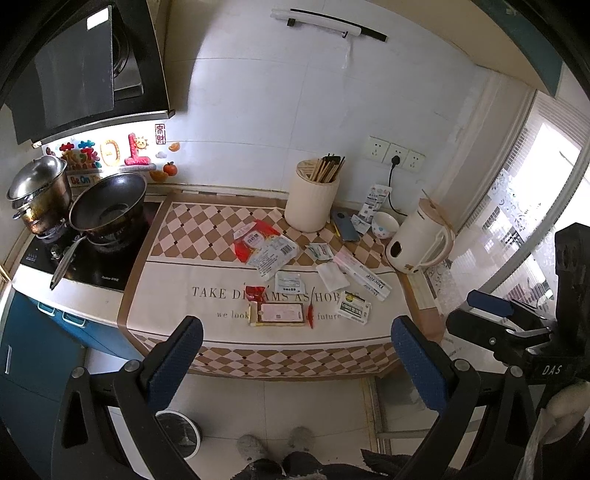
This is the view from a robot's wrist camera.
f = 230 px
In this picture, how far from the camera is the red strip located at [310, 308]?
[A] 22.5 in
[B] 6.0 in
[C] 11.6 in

A

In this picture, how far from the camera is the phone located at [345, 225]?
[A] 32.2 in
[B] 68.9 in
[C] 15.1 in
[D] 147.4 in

A

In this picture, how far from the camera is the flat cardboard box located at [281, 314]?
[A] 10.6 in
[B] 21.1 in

B

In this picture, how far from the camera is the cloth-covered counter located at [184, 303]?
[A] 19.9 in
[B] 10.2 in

A

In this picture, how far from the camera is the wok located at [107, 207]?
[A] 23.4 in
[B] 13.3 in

A

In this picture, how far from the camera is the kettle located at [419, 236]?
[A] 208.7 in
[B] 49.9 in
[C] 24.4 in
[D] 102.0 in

C

